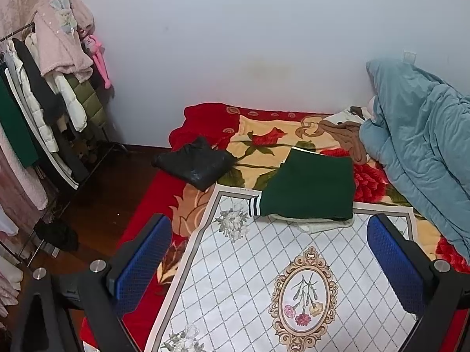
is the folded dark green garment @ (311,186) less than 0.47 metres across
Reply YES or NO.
YES
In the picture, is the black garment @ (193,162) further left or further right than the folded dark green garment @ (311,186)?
Left
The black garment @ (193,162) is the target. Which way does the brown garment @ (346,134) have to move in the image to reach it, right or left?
Left
